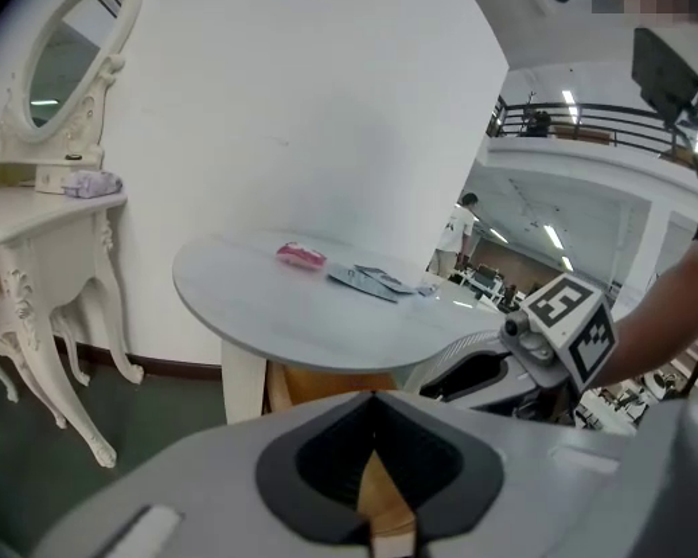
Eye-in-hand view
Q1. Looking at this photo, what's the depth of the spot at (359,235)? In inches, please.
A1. 31.3

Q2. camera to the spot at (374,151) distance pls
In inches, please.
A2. 26.4

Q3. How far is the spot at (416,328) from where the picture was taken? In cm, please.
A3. 30.1

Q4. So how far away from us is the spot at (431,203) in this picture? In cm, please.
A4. 83.8

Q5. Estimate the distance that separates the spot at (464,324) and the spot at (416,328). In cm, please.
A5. 17.9

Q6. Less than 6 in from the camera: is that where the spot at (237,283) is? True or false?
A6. False

